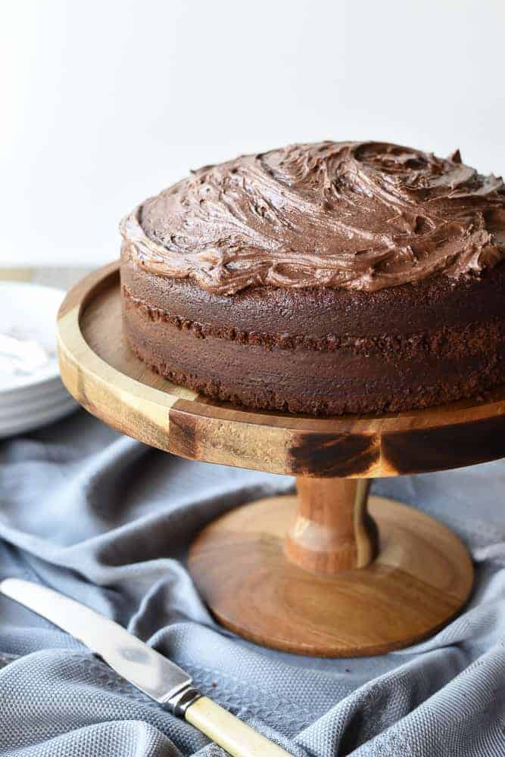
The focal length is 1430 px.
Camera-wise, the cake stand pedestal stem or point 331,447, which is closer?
point 331,447
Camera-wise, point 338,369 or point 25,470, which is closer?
point 338,369
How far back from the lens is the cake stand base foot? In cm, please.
about 80.6 centimetres
